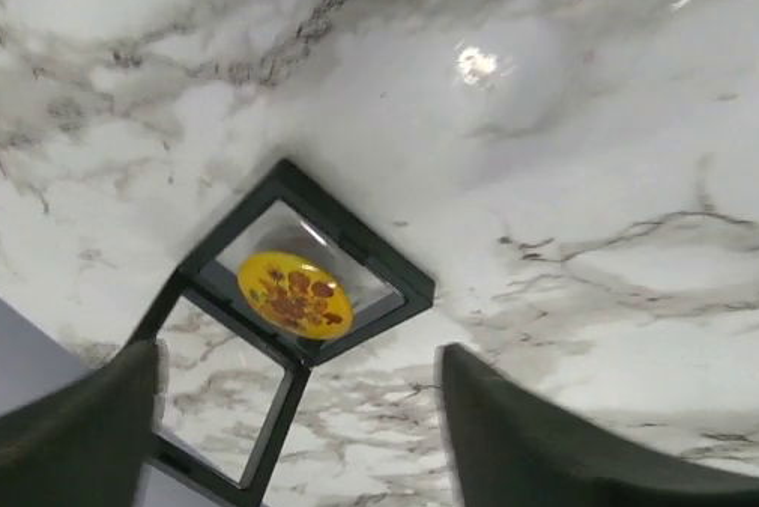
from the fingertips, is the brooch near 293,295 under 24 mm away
no
